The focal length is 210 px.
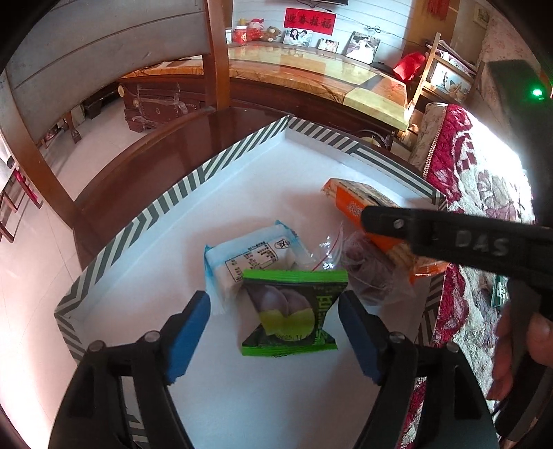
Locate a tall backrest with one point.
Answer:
(217,51)

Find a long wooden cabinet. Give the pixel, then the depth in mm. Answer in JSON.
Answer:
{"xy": [311, 82], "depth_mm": 408}

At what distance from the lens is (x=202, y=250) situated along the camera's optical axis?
165 mm

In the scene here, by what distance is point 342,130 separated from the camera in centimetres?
48.4

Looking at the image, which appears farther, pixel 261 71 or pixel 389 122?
pixel 261 71

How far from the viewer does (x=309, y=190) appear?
0.211 meters

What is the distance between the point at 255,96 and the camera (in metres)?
0.520

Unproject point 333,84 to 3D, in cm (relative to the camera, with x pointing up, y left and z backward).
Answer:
(39.2, -15.2, -42.1)

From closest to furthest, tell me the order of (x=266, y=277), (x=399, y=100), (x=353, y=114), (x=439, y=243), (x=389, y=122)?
(x=439, y=243), (x=266, y=277), (x=389, y=122), (x=353, y=114), (x=399, y=100)

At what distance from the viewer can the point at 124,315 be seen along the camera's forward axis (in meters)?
0.126

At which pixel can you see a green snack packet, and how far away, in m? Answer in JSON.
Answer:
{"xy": [290, 311], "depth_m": 0.108}

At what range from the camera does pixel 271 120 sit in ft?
0.998

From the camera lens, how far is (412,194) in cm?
21.0

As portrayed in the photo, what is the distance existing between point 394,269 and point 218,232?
0.139 metres

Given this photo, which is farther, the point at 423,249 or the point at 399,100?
the point at 399,100

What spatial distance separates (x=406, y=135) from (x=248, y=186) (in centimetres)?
135.9

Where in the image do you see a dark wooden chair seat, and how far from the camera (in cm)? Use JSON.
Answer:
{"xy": [145, 148], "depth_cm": 24.7}

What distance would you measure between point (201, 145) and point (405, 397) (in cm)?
30.6

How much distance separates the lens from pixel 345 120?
17.90 inches

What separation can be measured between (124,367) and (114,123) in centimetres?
185.6

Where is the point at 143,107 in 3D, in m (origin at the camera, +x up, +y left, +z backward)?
(0.689, 0.684, -0.806)
